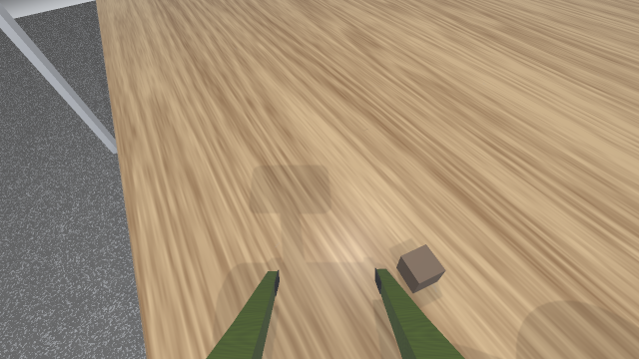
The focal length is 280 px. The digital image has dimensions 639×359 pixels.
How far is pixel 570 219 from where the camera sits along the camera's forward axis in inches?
8.07

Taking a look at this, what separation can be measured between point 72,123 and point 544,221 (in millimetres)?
2385

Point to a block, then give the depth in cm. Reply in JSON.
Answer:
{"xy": [419, 268], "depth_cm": 17.0}

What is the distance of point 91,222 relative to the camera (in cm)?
129.7

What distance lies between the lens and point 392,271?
0.620 ft

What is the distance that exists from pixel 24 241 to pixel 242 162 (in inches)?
63.67

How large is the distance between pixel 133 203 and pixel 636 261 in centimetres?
37.0

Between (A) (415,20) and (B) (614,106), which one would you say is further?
(A) (415,20)

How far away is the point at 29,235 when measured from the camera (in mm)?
1273

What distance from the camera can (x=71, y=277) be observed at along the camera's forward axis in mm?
1134

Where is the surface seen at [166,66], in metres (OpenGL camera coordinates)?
(-0.210, 0.155, -0.385)

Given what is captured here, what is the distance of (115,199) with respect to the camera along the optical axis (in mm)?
1374

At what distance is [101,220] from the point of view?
1.301 meters

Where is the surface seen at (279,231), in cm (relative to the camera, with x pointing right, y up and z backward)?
(-3.1, -4.0, -21.3)

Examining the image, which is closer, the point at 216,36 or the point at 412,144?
the point at 412,144

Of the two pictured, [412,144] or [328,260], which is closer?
[328,260]

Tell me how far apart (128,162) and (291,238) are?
0.185m

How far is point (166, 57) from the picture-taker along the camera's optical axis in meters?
0.402
